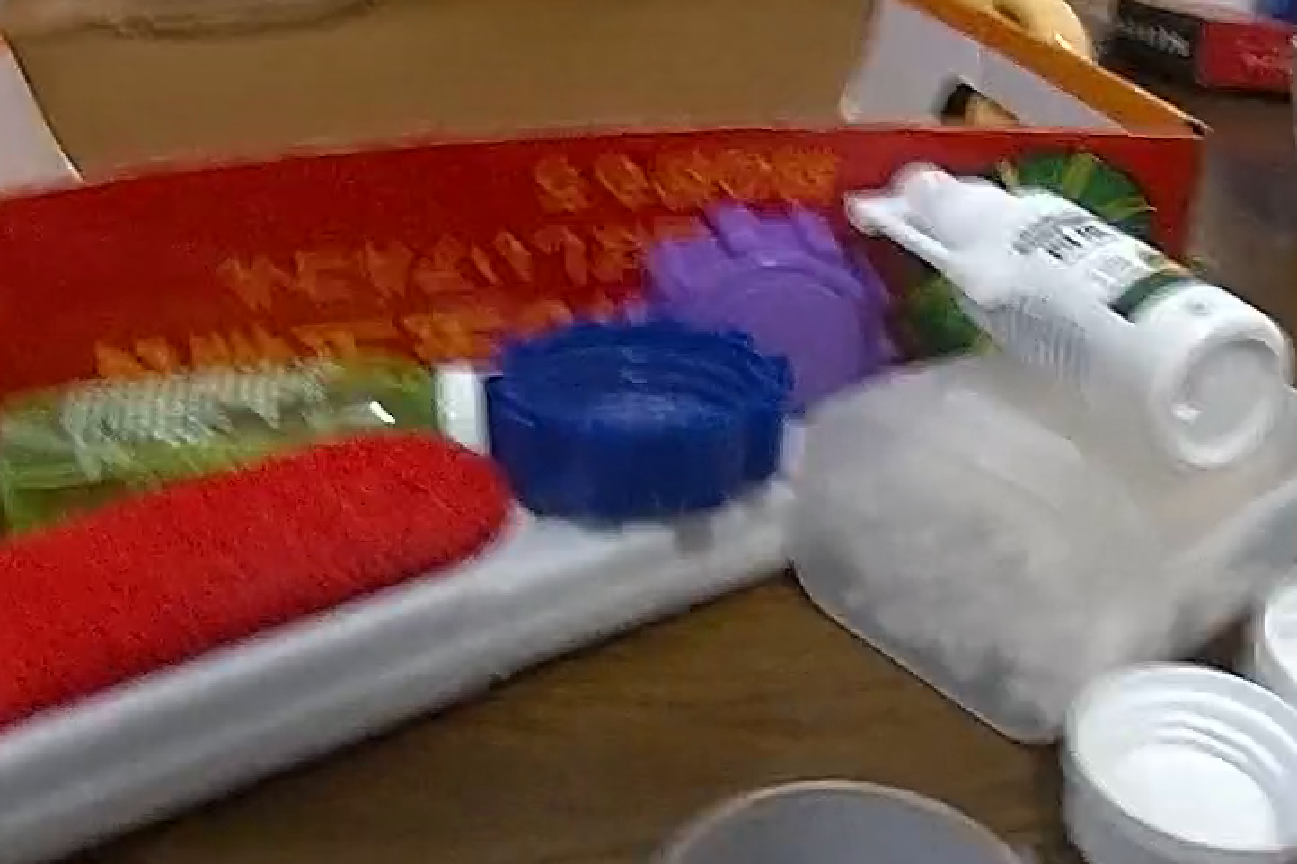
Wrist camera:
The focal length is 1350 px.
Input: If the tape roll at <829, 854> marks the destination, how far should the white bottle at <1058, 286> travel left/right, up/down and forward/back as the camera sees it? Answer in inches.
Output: left 1.5, down 3.2, back 1.7
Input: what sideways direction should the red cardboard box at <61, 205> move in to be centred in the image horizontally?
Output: right
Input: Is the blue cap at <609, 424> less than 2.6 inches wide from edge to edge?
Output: yes
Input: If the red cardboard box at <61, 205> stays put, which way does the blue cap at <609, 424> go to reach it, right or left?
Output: left
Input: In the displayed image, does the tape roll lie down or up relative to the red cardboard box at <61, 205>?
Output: down
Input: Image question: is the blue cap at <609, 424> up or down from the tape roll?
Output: up
